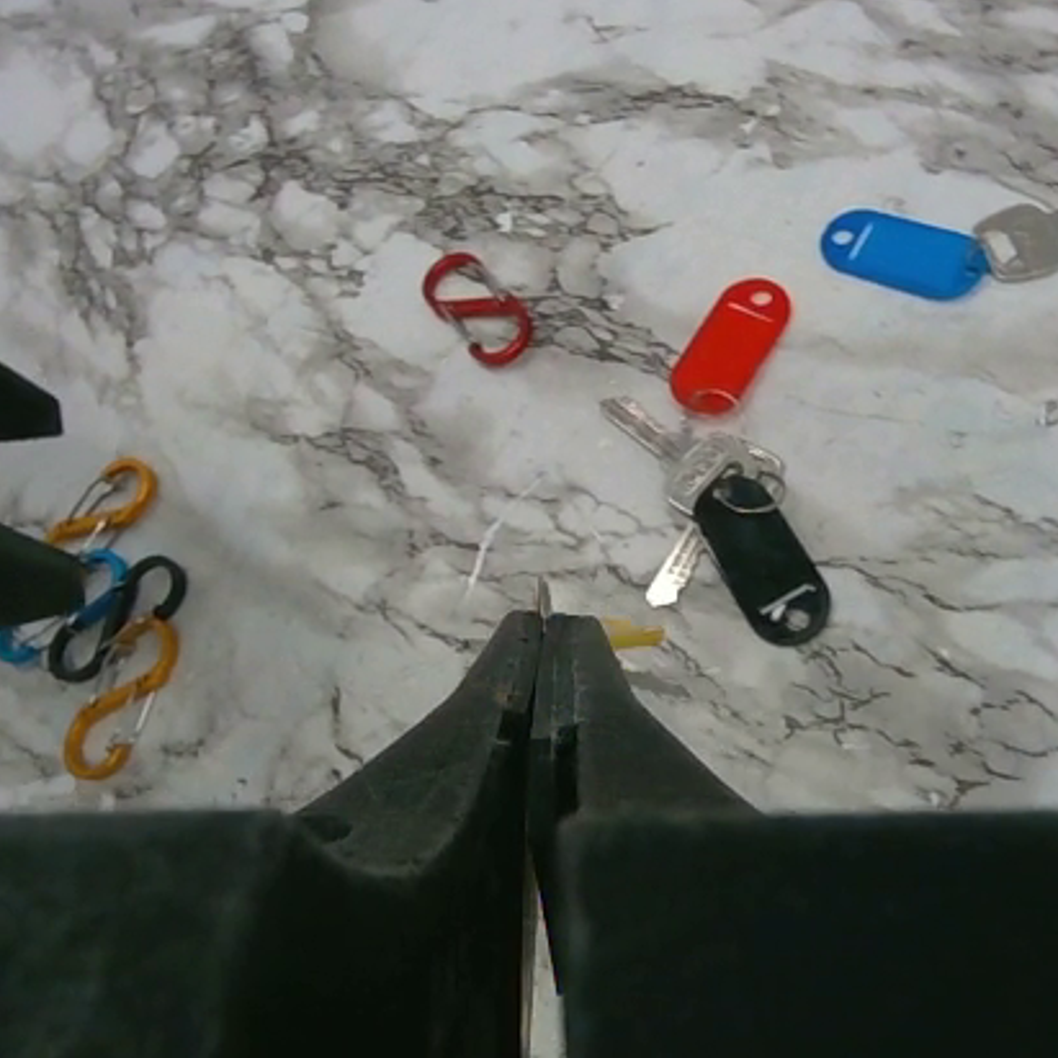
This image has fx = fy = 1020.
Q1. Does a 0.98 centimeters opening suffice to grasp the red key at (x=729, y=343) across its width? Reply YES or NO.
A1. NO

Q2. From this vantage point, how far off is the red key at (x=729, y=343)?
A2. 29.4 centimeters

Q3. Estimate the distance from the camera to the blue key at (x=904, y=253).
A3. 29.1 centimeters

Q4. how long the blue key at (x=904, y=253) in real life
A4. 5.0 centimeters

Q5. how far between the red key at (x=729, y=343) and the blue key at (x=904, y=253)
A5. 5.6 centimeters

